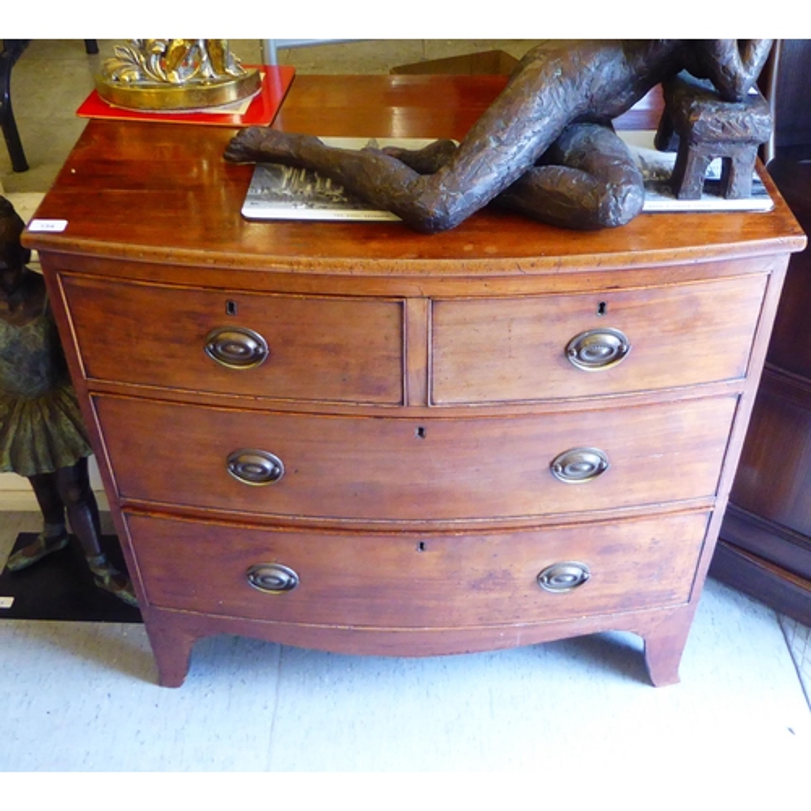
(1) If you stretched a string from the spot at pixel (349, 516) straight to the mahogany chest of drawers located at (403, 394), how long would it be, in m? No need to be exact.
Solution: 0.25m
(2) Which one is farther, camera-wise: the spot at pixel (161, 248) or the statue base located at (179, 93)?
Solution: the statue base located at (179, 93)
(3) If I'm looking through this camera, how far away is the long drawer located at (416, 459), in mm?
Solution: 2072mm
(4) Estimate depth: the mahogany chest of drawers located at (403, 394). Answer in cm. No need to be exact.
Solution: 199cm
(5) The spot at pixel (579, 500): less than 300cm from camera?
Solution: yes
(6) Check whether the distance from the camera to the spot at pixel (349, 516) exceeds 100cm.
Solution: yes
